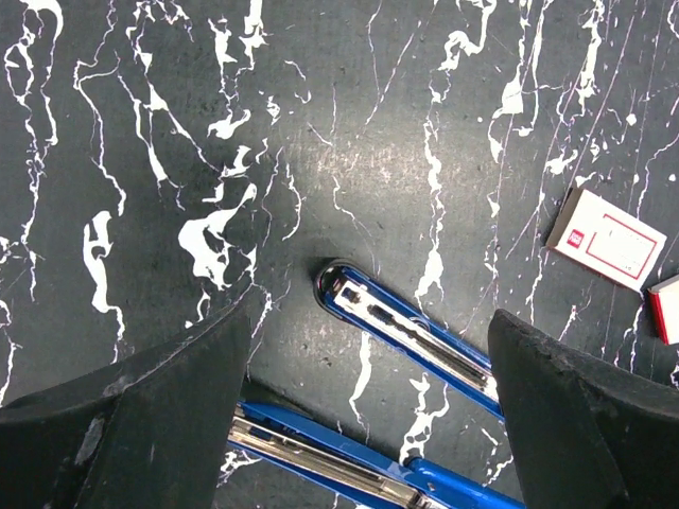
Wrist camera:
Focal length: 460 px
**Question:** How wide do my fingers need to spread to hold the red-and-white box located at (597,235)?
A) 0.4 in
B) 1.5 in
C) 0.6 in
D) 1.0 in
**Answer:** B

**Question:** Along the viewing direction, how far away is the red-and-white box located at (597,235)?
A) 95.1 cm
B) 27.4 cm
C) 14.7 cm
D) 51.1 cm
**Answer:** B

